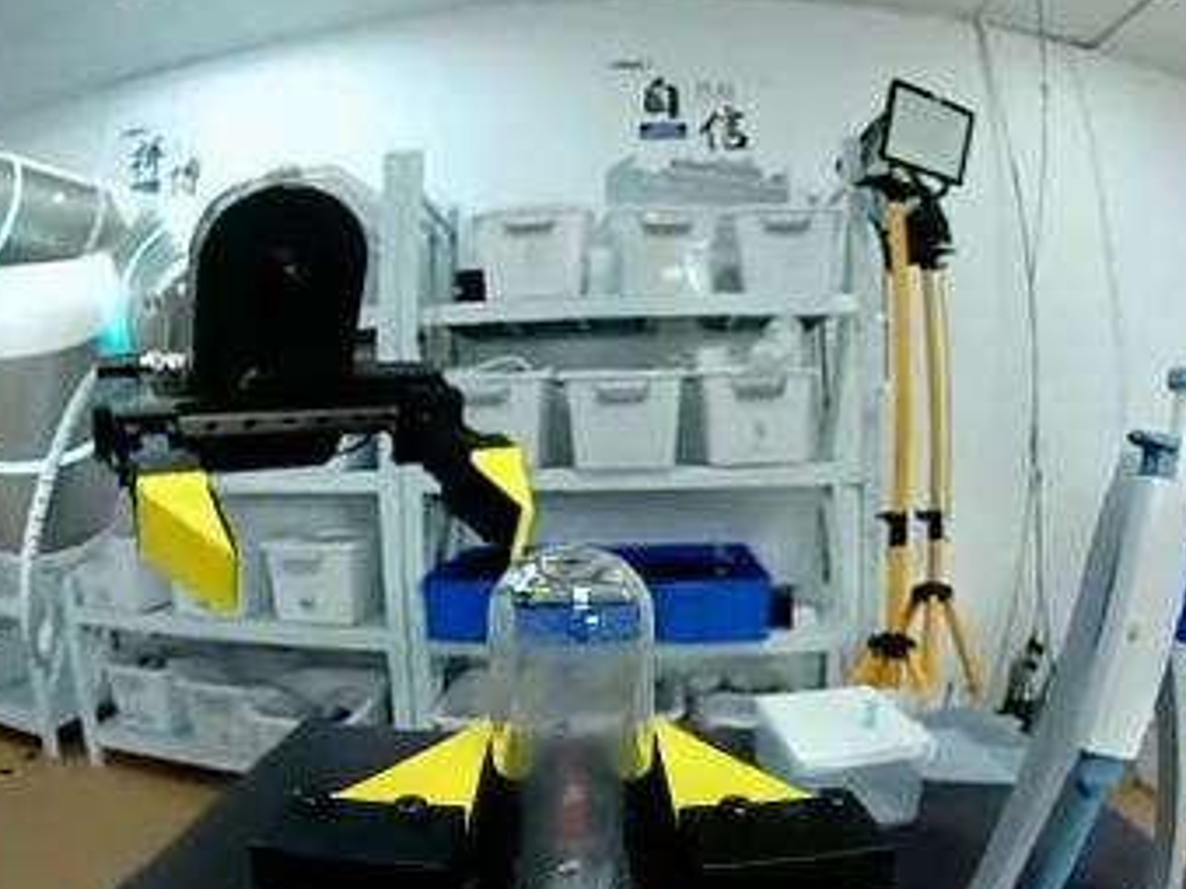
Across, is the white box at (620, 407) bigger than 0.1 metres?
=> yes
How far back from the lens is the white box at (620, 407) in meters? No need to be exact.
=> about 1.7 metres
